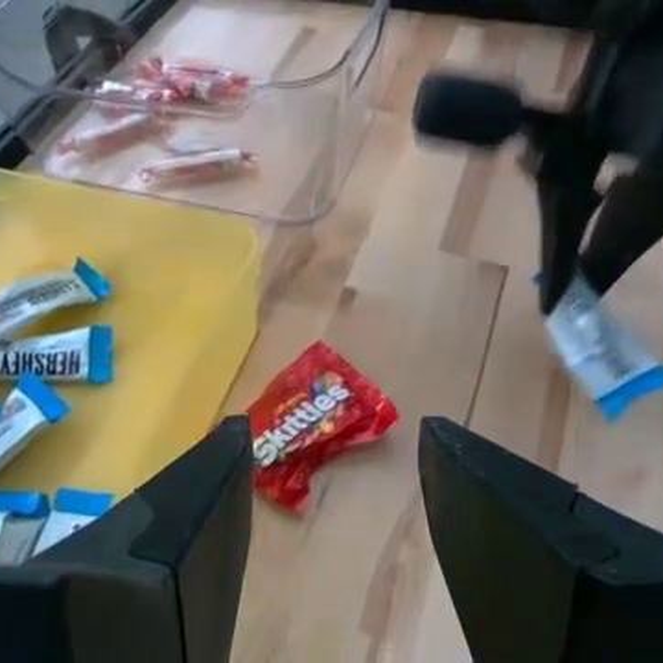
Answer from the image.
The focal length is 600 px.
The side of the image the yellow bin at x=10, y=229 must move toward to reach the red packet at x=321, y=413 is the right.
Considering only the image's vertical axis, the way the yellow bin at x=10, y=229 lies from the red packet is up.
